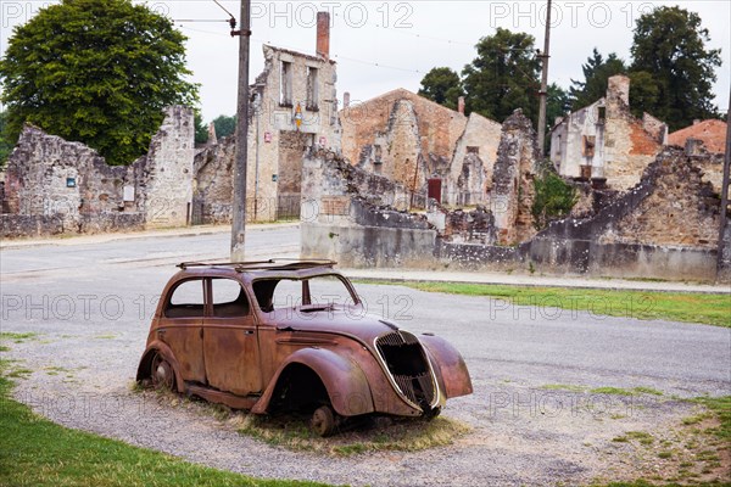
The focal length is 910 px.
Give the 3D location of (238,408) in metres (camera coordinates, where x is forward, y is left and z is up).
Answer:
(9.33, 1.31, -1.70)

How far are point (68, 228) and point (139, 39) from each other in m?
19.3

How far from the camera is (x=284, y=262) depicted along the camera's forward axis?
1144 cm

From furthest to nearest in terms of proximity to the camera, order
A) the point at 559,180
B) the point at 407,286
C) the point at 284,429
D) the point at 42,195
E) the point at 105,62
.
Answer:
the point at 105,62
the point at 42,195
the point at 559,180
the point at 407,286
the point at 284,429

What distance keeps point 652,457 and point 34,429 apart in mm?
5813

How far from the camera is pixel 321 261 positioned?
422 inches

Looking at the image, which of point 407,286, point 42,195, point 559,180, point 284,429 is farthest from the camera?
point 42,195

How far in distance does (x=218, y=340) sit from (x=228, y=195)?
3500 cm

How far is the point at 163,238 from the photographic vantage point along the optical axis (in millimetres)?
34219

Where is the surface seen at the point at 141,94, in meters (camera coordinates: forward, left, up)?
(50.75, 12.50, 8.35)

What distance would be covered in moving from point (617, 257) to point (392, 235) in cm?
595

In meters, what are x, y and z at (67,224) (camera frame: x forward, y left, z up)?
(33.78, 11.09, 0.70)

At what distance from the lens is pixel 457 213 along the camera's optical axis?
3241 cm

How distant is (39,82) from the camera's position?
47906 mm

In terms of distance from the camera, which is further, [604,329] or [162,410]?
[604,329]

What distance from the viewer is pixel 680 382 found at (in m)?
11.9

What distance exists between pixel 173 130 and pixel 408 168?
88.6ft

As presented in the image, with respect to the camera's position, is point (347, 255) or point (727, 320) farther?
point (347, 255)

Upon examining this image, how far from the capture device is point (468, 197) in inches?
2502

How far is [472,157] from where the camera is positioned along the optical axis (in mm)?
63875

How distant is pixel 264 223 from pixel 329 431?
34709 mm

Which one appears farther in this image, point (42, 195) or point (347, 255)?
point (42, 195)

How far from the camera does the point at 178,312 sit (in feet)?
34.5
